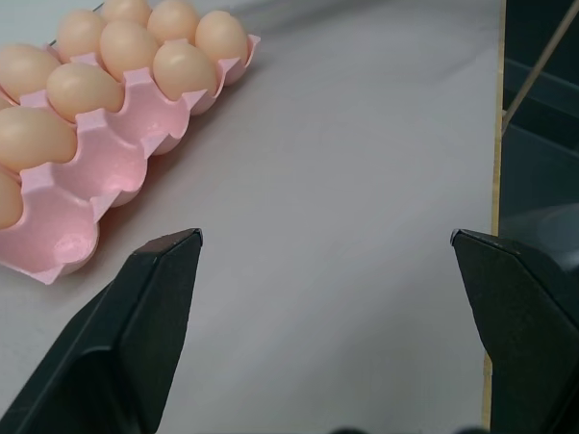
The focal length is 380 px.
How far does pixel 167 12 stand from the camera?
279mm

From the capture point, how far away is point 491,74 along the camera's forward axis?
0.31 meters

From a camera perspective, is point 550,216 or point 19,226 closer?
point 19,226

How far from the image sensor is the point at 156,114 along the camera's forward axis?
0.25 m

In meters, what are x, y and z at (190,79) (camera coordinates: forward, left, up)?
(0.239, 0.062, 0.087)

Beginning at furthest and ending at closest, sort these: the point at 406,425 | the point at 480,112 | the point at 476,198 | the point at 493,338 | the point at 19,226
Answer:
the point at 480,112 > the point at 476,198 > the point at 19,226 > the point at 406,425 > the point at 493,338

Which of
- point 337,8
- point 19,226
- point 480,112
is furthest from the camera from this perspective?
point 337,8

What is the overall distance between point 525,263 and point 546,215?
392mm

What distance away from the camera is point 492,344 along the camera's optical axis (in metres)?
0.08

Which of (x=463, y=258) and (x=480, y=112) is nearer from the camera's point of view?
(x=463, y=258)

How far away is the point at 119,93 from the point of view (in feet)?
0.79

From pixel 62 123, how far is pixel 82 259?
0.09 m

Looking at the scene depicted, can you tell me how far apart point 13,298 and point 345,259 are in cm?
17.4

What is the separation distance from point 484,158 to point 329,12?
0.21 meters

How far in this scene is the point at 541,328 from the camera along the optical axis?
0.220 ft

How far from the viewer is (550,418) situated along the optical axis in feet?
0.21

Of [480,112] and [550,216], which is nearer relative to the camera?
[480,112]

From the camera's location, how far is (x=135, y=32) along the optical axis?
25.4 centimetres

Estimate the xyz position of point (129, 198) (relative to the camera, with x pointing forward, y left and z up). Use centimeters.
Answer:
(21.2, 9.0, 1.0)

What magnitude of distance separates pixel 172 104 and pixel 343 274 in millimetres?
156

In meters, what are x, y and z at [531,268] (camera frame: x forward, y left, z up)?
(0.072, -0.047, -0.010)

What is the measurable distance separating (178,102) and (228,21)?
0.08 m

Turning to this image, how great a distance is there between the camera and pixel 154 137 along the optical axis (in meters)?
0.22
